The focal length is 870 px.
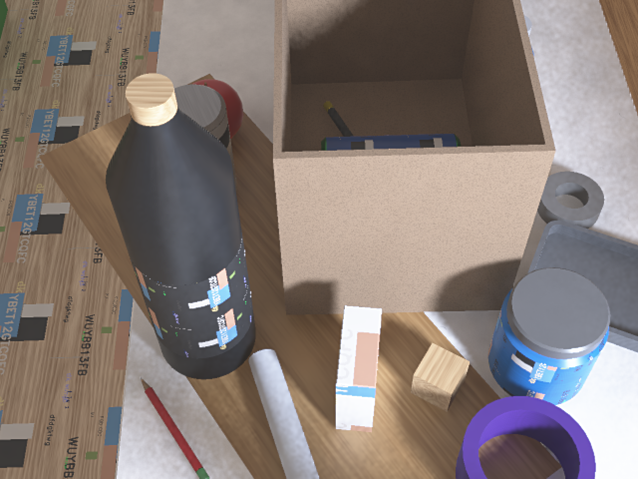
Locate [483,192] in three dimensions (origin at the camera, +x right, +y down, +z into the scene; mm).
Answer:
(124, -35, 659)

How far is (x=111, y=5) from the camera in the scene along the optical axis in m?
2.48

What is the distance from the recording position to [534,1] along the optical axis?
3.431 ft

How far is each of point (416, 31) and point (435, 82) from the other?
0.246 feet

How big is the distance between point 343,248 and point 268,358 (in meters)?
0.12

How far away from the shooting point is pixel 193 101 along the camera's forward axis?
791 millimetres

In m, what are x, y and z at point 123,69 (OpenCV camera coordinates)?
(-0.528, -0.458, 2.330)

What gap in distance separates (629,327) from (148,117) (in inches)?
19.02

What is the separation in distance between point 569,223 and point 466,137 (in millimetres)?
149

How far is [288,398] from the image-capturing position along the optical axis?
28.73 inches

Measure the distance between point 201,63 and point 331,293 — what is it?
1.196 feet

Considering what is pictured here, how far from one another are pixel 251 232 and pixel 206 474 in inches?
9.81

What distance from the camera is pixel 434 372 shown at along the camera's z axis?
728mm

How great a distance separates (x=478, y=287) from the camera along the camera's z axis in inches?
30.29

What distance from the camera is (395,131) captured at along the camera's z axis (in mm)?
926

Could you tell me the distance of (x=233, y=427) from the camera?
2.421ft

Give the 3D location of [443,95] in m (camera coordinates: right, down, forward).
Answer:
(0.135, -0.157, 0.955)

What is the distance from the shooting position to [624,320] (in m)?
0.79
